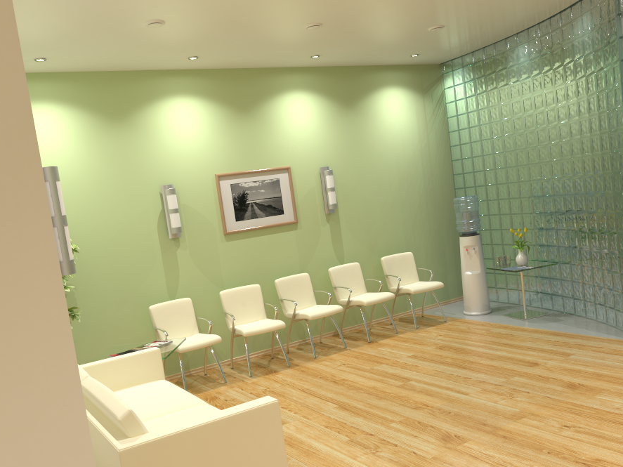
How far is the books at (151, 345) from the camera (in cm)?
577.7
